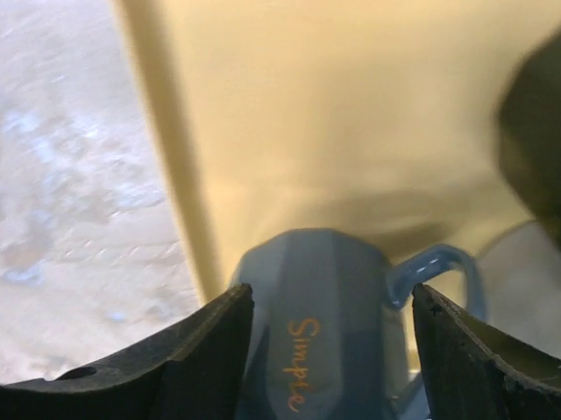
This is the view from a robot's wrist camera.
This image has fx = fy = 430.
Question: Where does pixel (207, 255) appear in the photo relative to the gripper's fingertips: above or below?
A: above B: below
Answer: A

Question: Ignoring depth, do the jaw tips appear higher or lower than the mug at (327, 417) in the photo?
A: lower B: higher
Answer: B

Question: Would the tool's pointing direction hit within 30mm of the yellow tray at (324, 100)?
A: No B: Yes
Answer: A

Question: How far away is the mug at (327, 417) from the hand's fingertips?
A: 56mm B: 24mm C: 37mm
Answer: C

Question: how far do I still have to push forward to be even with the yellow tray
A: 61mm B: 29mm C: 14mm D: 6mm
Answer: A

